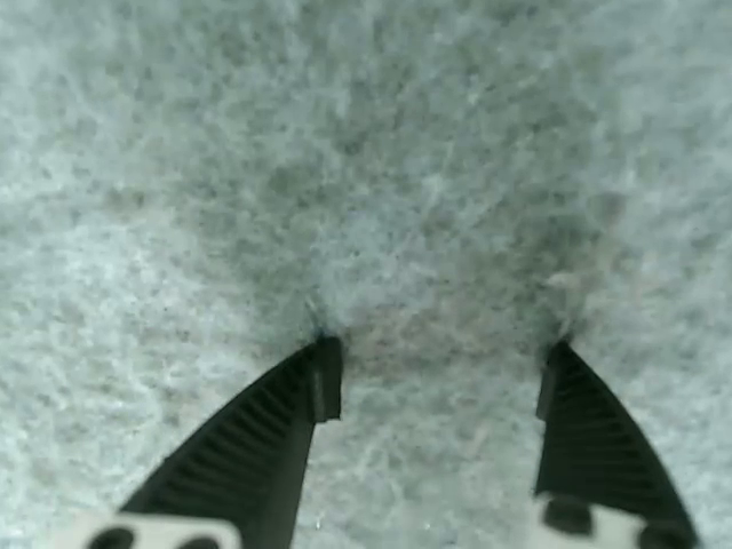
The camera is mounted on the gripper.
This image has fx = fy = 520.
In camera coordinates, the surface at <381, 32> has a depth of 9.4 cm.
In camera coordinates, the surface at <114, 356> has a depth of 13.5 cm.
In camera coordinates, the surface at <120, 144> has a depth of 10.5 cm.
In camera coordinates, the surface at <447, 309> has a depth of 12.5 cm.
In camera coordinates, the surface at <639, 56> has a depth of 9.4 cm.
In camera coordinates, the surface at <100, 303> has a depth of 12.6 cm.
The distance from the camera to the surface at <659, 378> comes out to 13.5 cm.
